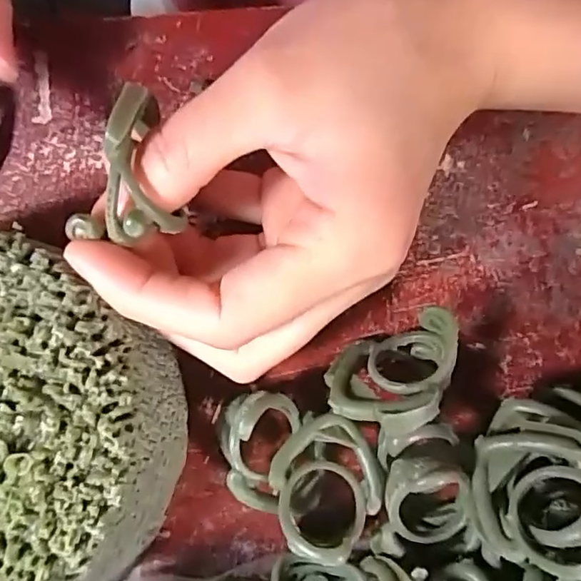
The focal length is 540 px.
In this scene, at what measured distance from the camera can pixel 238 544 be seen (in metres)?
0.158

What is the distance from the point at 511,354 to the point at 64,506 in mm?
132

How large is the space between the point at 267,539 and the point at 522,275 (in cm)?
11.4

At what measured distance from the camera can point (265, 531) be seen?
0.159 meters

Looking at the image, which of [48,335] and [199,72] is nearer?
[48,335]

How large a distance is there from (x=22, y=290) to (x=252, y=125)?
6.9 cm

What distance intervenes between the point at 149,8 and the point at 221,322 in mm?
366

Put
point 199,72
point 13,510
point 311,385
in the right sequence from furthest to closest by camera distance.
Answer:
point 199,72 > point 311,385 > point 13,510

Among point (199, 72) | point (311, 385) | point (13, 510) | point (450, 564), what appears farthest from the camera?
point (199, 72)

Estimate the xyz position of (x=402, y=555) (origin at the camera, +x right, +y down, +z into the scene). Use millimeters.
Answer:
(30, 72, 147)

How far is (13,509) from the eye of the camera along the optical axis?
0.392 ft

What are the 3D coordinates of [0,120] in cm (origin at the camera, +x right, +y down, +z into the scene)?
(-10.1, -5.9, 18.9)

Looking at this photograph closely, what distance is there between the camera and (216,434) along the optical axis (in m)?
0.166

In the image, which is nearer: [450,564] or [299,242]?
[299,242]

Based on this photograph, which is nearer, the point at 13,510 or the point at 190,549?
the point at 13,510

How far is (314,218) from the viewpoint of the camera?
0.123 m

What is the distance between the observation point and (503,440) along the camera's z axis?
5.47 inches

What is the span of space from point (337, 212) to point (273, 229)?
39 millimetres

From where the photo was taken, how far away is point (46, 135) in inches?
7.40

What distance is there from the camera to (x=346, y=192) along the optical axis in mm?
121

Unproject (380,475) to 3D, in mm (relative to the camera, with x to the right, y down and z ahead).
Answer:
(25, 52, 151)

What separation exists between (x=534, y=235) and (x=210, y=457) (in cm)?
12.5

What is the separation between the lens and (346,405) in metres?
0.146
